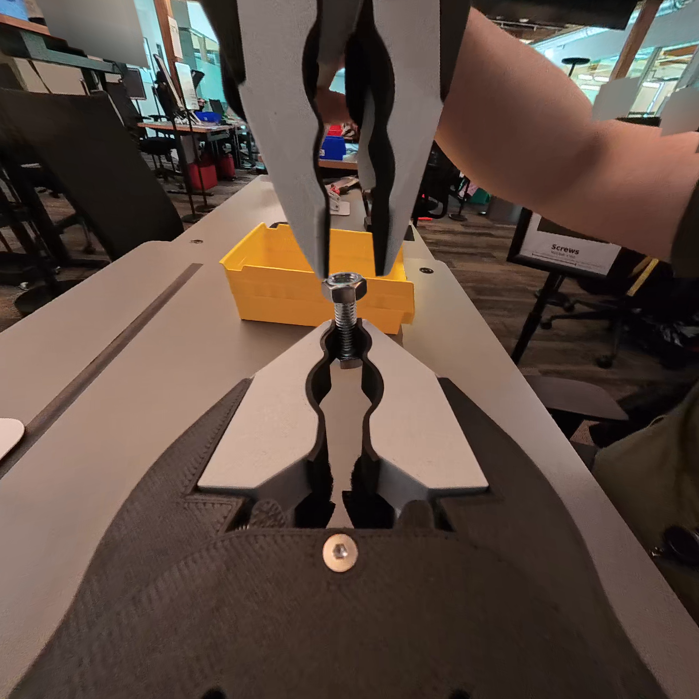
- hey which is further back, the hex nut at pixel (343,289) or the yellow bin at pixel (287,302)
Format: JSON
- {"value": "yellow bin"}
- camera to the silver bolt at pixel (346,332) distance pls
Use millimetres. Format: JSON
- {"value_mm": 126}
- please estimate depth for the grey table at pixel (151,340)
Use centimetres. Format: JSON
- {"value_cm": 43.1}
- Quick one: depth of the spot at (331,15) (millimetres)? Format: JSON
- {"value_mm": 110}
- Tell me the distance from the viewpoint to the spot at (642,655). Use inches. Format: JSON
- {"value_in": 8.1}
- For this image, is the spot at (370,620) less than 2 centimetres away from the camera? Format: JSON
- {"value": false}
